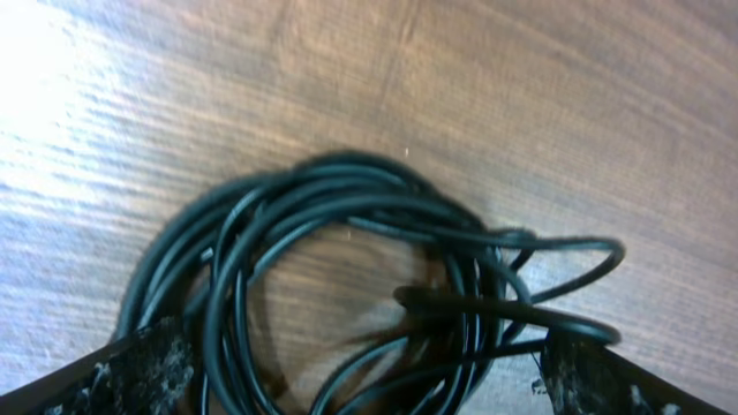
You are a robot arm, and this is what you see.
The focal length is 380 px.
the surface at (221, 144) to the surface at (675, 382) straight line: 8.6 inches
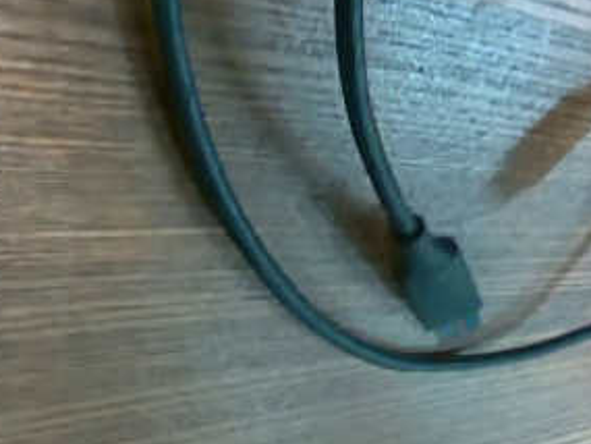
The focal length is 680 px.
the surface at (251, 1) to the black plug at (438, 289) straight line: 2.8 inches
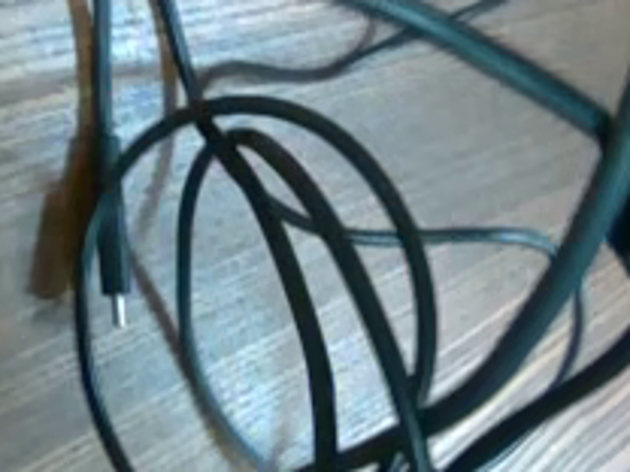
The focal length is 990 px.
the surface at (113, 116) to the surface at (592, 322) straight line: 10.2 inches
